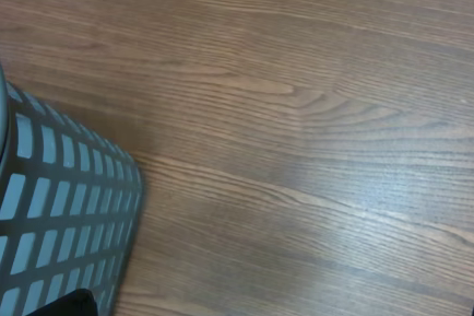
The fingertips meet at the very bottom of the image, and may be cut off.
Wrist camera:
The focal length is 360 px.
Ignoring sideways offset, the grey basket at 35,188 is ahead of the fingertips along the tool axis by 0.123 metres.
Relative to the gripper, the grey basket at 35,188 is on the left.
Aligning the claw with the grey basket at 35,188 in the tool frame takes 0.150 metres to the left and 0.026 metres down.
